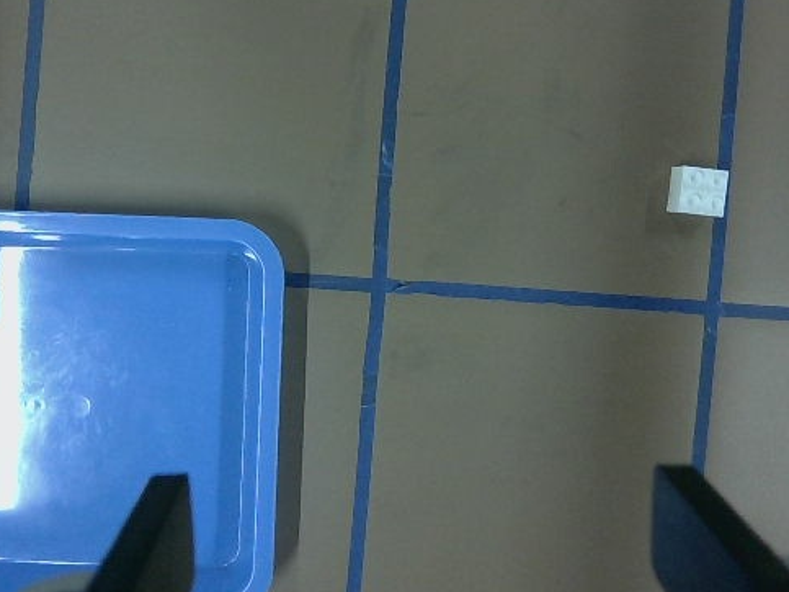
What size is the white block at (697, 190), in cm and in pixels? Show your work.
Real size ≈ 3.7 cm
Edge pixels: (670, 188), (726, 194)
Apparent size = √((726 - 670)² + (194 - 188)²) = 56 px
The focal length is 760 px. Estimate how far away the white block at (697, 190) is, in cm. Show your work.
Distance from the camera = focal length × real size / apparent size = 760 × 3.7 / 56 = 50.2 cm
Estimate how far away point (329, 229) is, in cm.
52.2
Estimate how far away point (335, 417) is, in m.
0.53
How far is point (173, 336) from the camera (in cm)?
51.7
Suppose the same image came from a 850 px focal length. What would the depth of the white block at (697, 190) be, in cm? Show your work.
Distance from the camera = focal length × real size / apparent size = 850 × 3.7 / 56 = 56.2 cm
